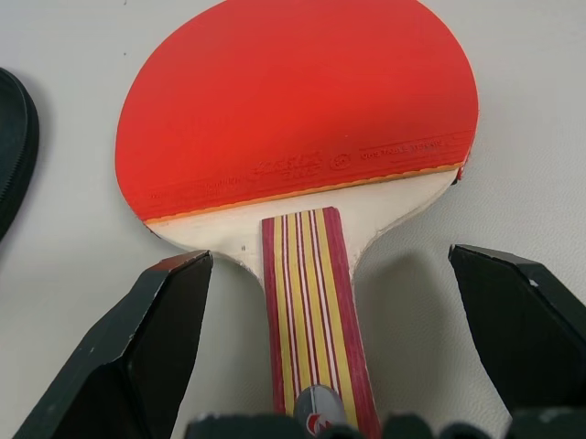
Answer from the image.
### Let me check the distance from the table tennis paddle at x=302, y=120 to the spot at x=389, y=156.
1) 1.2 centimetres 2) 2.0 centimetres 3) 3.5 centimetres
3

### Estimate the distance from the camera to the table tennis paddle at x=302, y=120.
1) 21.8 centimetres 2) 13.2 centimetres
2

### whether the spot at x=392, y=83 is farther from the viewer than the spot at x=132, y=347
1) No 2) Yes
2

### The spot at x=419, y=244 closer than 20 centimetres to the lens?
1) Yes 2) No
1

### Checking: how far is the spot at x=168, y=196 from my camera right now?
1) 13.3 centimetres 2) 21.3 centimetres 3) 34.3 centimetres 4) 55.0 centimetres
1

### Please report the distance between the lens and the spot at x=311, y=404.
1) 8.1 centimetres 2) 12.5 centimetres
1

